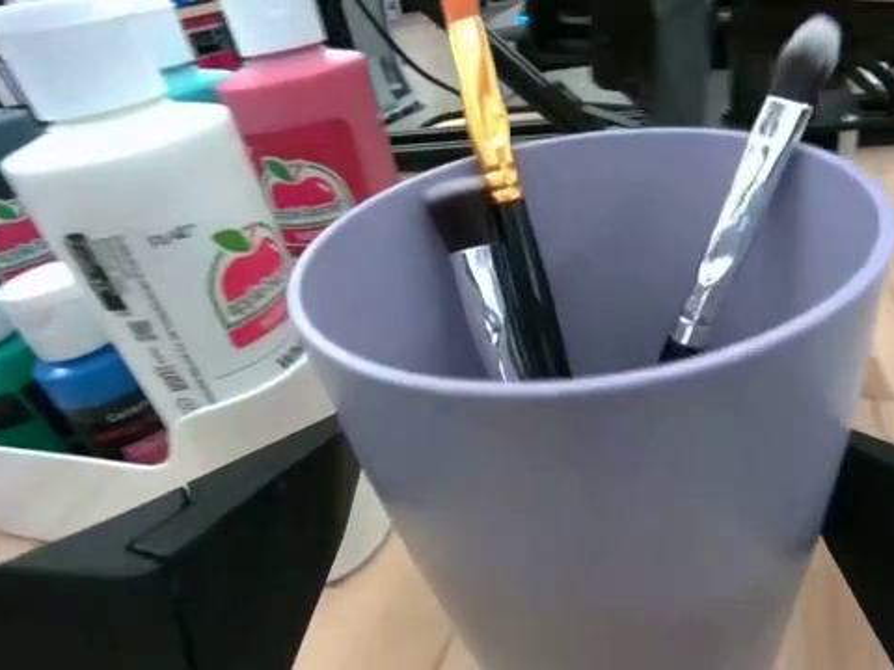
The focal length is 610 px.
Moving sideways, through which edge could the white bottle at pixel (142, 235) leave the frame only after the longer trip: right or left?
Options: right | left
right
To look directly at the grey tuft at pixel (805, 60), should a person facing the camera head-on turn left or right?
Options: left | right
left
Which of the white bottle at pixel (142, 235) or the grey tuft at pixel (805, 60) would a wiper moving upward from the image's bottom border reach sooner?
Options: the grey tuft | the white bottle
the white bottle
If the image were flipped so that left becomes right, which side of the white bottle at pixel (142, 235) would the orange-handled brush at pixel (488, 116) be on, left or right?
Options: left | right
left
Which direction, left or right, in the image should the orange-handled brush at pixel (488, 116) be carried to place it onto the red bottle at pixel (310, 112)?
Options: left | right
left
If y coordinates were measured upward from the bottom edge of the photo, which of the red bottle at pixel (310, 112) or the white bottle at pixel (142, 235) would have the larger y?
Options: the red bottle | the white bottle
the red bottle
